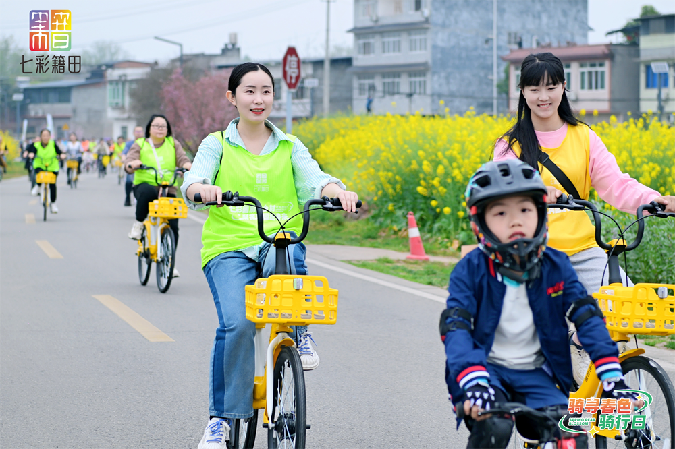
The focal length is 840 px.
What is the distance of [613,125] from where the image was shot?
13258mm

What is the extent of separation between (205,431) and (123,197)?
23.5m

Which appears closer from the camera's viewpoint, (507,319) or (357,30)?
(507,319)

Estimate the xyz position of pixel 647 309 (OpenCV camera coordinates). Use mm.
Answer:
(1197, 330, 3242)

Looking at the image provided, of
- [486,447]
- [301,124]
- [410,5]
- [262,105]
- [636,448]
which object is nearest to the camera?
[486,447]

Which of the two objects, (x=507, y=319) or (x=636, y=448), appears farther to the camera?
(x=636, y=448)

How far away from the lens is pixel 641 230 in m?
3.63

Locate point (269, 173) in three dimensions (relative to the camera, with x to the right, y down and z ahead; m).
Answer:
(-0.34, -0.26, 4.23)

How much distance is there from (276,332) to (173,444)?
4.13 ft

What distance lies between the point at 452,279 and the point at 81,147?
130 feet

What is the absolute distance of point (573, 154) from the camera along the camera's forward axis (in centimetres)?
413

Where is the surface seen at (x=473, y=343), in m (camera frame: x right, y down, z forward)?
(0.46, 0.40, 2.84)

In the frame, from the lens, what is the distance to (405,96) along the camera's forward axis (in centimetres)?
6475

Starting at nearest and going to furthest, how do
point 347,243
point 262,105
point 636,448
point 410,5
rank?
point 636,448
point 262,105
point 347,243
point 410,5

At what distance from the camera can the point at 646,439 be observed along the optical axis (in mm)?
3502

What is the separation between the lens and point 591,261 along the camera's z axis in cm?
408

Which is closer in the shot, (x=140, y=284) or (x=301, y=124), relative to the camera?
(x=140, y=284)

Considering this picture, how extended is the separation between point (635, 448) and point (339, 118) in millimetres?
22763

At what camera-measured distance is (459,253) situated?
12.9m

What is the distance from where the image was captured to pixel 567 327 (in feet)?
9.74

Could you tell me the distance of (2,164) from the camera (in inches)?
1446

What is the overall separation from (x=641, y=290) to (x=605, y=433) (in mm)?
751

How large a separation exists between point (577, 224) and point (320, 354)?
10.2 ft
